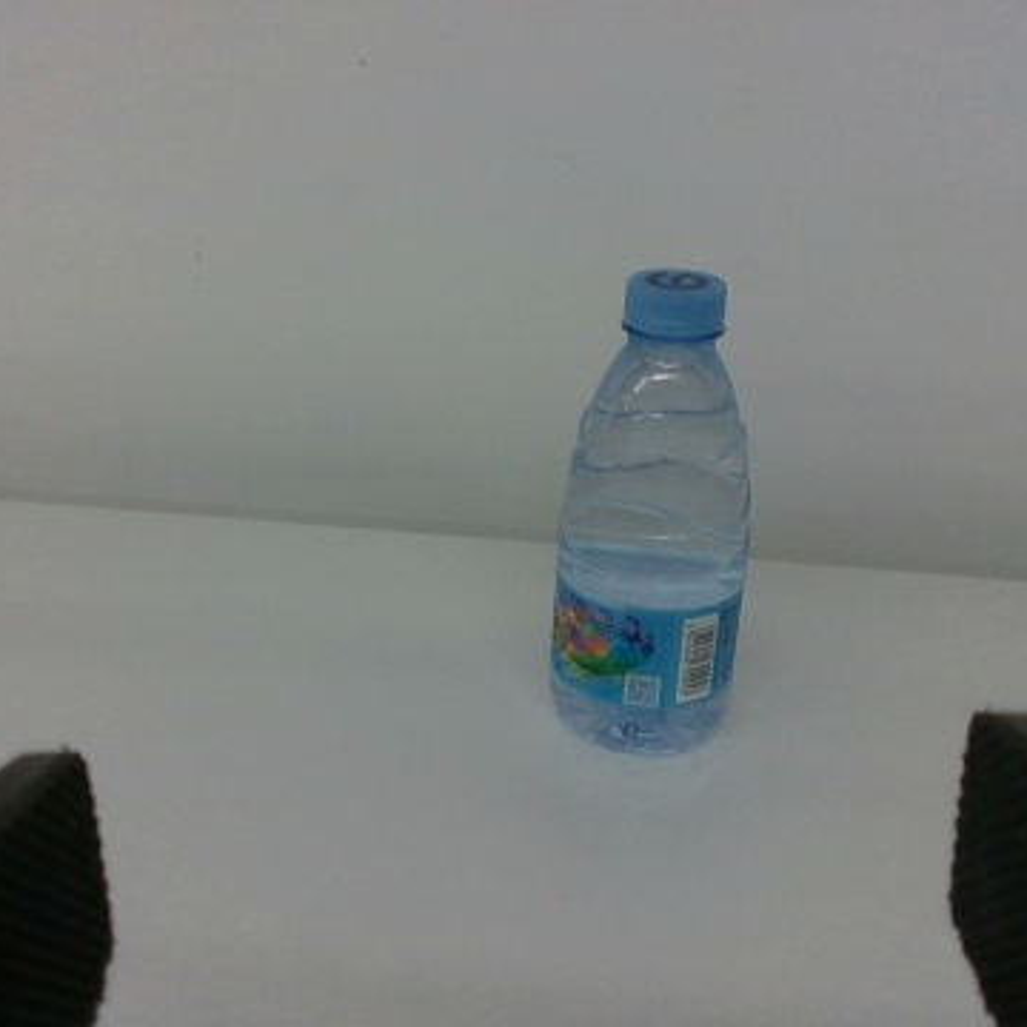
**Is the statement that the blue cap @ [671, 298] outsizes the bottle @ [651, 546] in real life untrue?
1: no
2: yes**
2

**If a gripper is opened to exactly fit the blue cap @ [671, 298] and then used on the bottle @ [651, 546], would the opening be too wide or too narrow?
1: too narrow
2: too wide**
1

